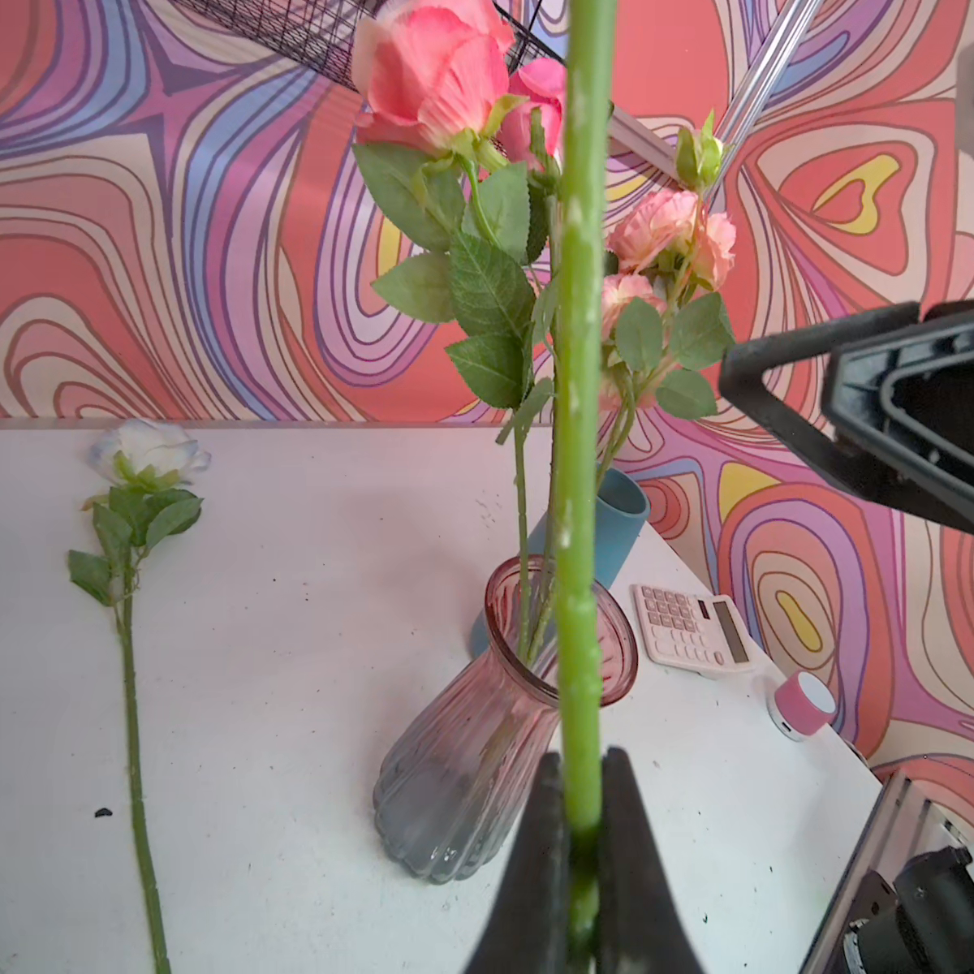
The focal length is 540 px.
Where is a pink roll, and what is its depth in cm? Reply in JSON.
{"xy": [800, 705], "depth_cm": 66.3}
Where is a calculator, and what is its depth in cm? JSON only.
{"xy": [693, 628], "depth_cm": 71.3}
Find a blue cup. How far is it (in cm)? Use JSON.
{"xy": [616, 521], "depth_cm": 43.9}
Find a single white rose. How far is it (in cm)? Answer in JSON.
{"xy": [149, 456], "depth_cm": 47.6}
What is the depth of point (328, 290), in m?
0.636
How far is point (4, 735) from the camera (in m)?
0.328
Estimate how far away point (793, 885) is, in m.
0.518
